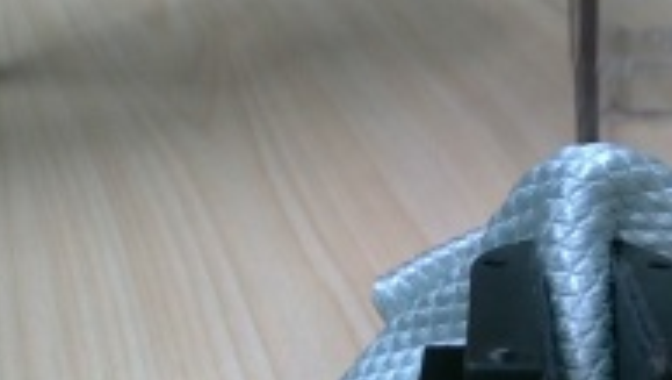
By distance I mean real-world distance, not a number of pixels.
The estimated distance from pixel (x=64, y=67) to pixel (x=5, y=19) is 5.3 centimeters.
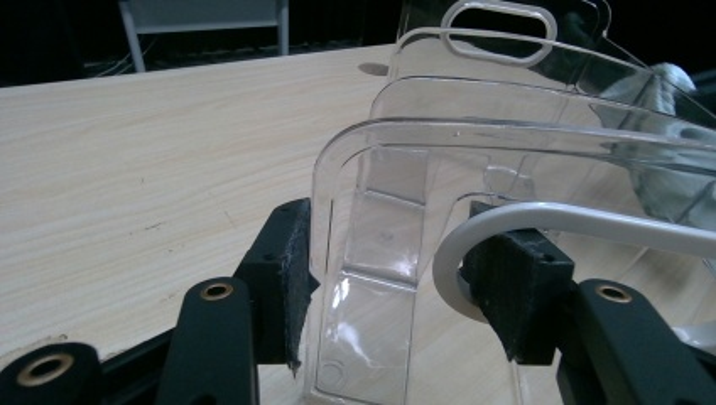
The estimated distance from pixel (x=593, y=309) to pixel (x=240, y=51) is 241.3 centimeters.
